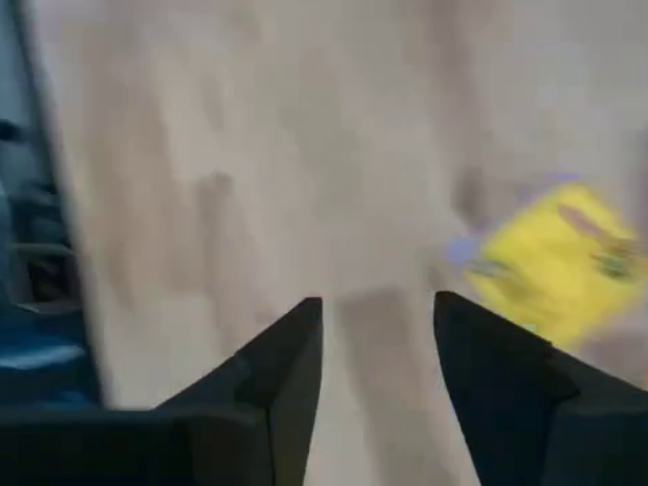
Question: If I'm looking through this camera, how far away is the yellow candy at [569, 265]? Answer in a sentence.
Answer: That's 9.1 in.

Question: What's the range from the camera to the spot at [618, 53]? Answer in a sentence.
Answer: I'd estimate 9.0 in.

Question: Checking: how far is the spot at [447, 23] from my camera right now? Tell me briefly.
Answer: Roughly 10.0 in from the viewpoint.

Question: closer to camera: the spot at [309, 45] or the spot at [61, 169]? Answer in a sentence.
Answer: The closer one is the spot at [309, 45].

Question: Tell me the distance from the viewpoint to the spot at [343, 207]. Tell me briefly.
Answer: Roughly 10.4 in from the viewpoint.

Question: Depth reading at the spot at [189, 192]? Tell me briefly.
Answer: Somewhere near 11.6 in.

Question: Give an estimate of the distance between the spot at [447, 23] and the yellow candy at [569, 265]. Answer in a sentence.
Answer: I'd say 6.1 in.

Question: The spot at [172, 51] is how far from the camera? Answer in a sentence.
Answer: It's roughly 11.9 in from the lens.

